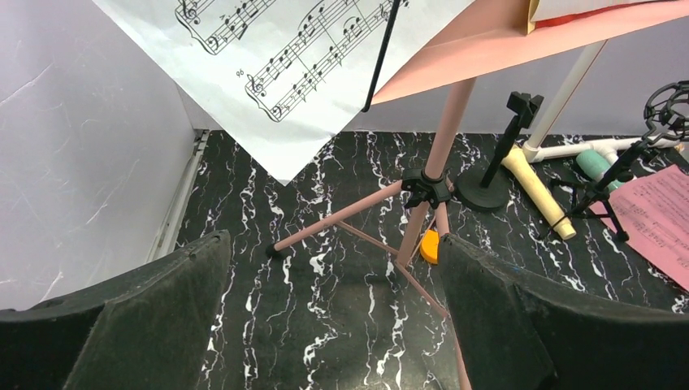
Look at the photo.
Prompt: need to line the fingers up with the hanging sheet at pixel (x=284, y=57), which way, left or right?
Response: left

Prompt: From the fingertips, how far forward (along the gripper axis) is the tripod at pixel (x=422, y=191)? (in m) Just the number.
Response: 0.180

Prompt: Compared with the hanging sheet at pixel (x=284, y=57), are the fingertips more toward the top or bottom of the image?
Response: bottom

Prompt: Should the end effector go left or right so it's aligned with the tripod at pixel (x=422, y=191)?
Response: right

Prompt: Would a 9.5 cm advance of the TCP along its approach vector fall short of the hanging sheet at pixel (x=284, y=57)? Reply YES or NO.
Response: NO

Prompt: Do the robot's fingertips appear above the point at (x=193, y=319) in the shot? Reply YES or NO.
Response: YES

